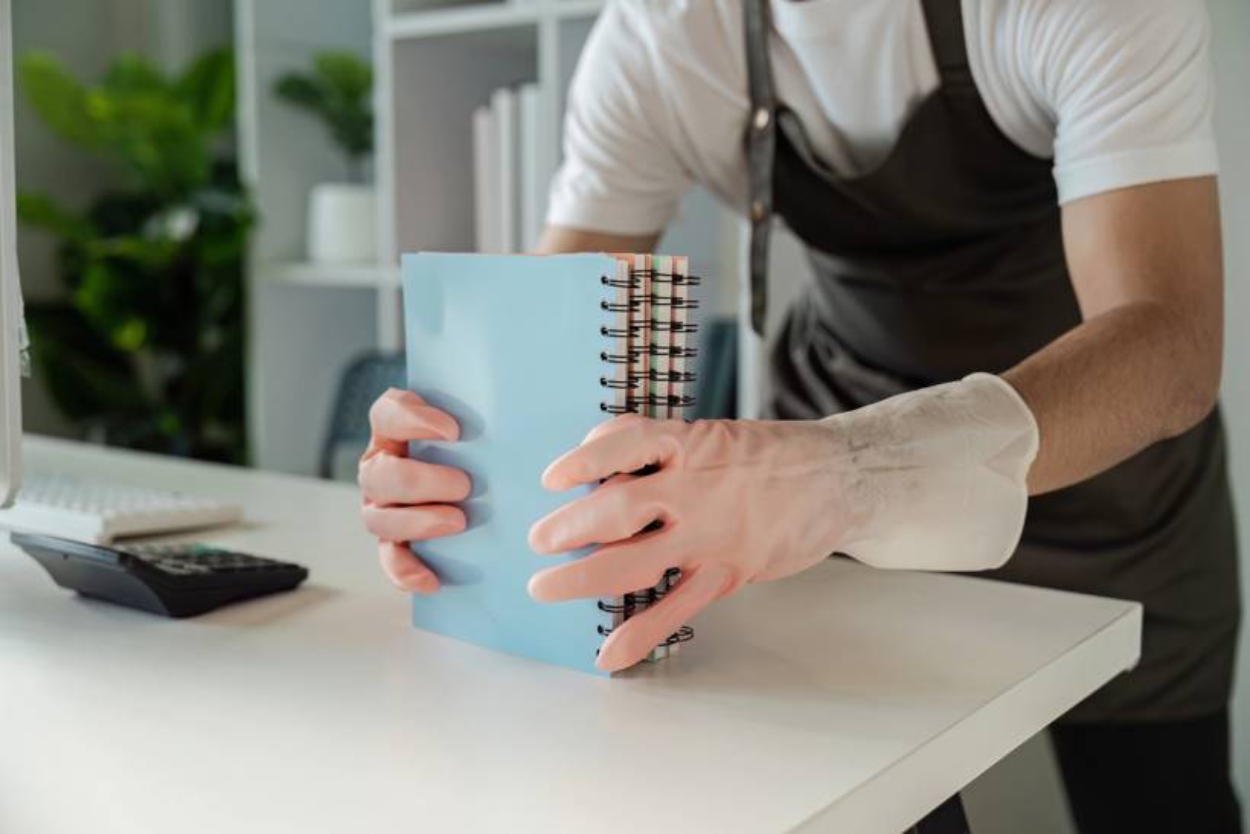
<question>Give the true size of the light blue cover along its longest axis.
A: 21.0 centimeters B: 38.0 centimeters C: 68.8 centimeters D: 11.6 centimeters</question>
<answer>A</answer>
<question>Which would the camera see as farther away: the book on shelf at (508,171) or the white rubber glove at (785,502)?
A: the white rubber glove B: the book on shelf</question>
<answer>B</answer>
<question>how long is the black spiral coil at (641,392)
A: 19.0 centimeters B: 37.5 centimeters</question>
<answer>A</answer>
